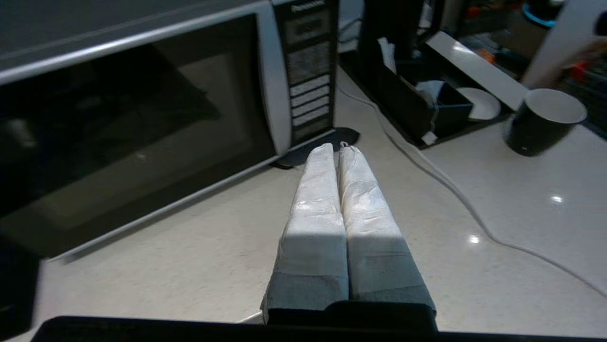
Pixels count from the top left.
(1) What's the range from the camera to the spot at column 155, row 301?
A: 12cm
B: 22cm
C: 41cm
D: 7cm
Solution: C
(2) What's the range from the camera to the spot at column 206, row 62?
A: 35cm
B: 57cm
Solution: A
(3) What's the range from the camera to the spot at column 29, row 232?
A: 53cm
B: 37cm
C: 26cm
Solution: B
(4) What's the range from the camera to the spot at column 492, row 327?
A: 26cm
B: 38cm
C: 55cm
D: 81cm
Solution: B
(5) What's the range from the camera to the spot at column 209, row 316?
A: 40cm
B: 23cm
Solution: A
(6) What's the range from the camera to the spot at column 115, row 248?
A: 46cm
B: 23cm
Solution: A
